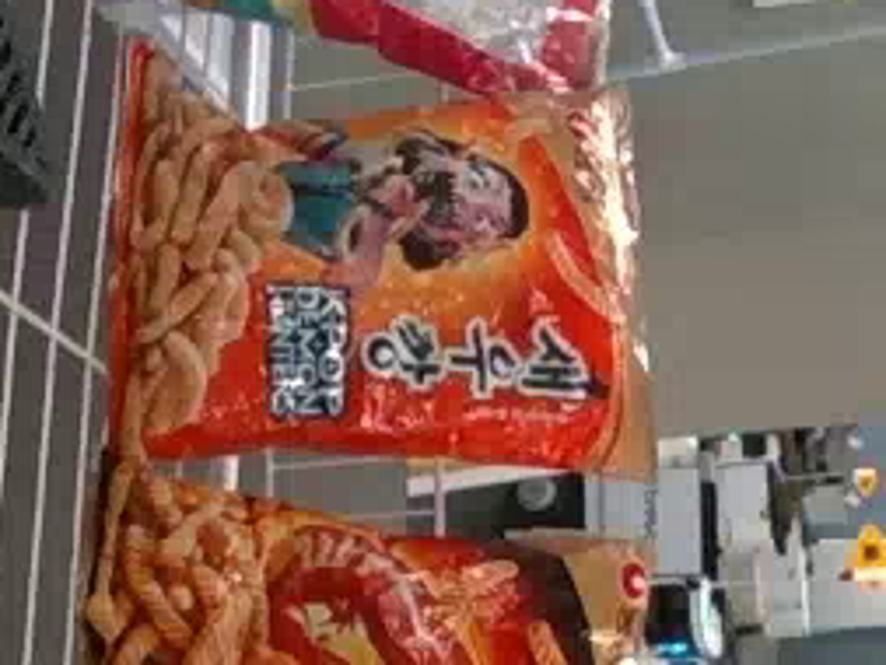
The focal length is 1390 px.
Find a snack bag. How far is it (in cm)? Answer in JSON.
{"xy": [404, 285], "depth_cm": 53.6}
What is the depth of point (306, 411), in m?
0.52
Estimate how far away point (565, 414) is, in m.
0.55
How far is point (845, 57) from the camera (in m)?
1.70
